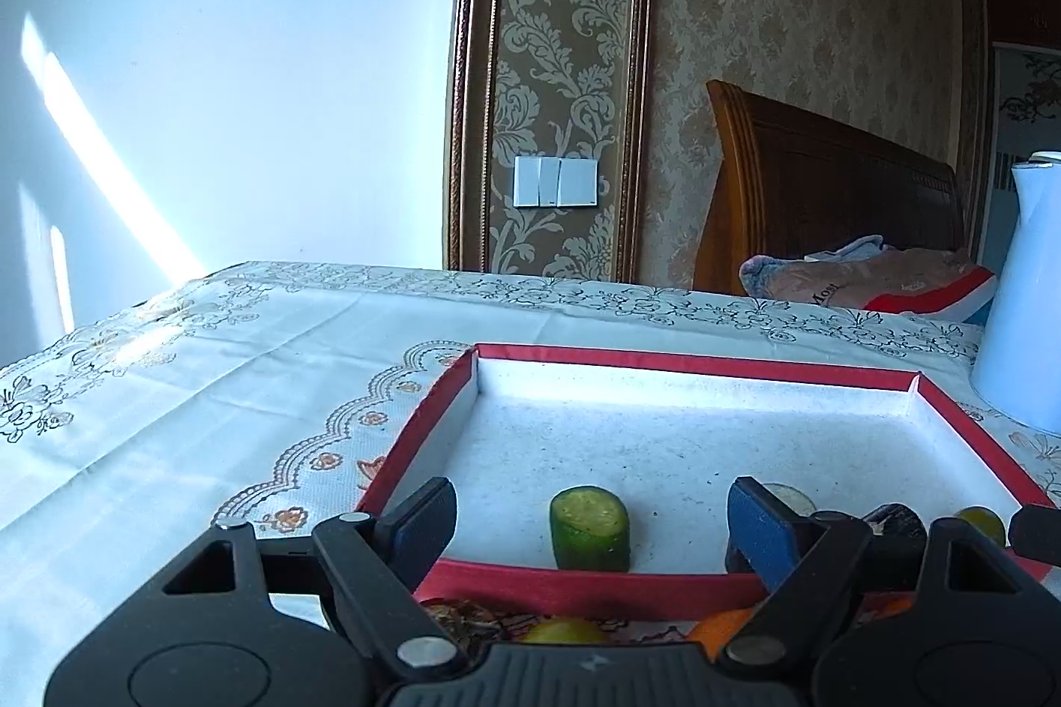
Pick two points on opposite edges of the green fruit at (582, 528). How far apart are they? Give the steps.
True size ≈ 3.0 cm
Endpoints: (550, 528), (628, 528)
Size in the image = 628 - 550 = 78 px
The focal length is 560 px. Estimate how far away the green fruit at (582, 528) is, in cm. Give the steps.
Depth = focal length × true size / size in the image = 560 × 3.0 / 78 = 21.5 cm
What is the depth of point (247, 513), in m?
0.225
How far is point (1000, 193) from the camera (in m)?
2.746
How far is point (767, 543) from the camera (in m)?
0.114
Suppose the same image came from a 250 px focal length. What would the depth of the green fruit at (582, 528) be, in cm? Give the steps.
Depth = focal length × true size / size in the image = 250 × 3.0 / 78 = 9.6 cm
